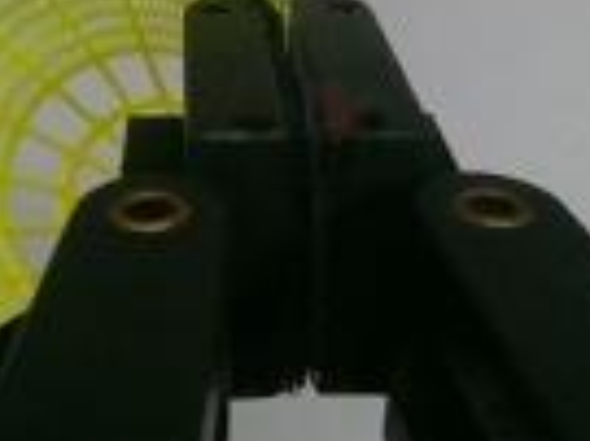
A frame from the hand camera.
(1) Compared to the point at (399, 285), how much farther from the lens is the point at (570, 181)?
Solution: 6.8 inches.
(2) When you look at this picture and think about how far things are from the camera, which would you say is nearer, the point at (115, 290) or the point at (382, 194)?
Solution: The point at (115, 290).
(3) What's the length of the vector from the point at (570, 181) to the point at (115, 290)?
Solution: 8.3 inches.
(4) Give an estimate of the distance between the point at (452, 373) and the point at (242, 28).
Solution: 2.2 inches.
